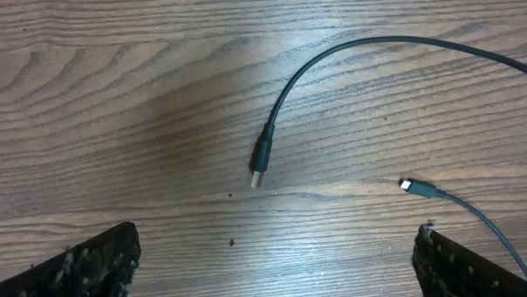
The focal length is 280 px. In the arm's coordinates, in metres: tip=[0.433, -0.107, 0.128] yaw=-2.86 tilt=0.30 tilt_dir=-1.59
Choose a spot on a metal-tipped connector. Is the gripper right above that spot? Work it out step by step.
Metal-tipped connector: at (258, 175)
Going straight down, the gripper lands at: (263, 155)
Gap right in the picture ≈ -0.004 m
Gap up in the picture ≈ -0.018 m
Picture right, in the arm's axes = (cos(yaw), sin(yaw)) = (cos(-2.86), sin(-2.86)) = (-0.961, -0.278)
Picture up, in the arm's axes = (-sin(yaw), cos(yaw)) = (0.278, -0.961)
Move = gap right × picture right + gap up × picture up = -0.004 × (-0.961, -0.278) + (-0.018) × (0.278, -0.961) = (-0.001, 0.018) m
New position = tip + move = (0.433, -0.107) + (-0.001, 0.018) = (0.432, -0.089) m
Length of the move = √((-0.001)² + 0.018²) = 0.018 m
Lined up (within 0.02 m)? 0.018 < 0.02, so yes
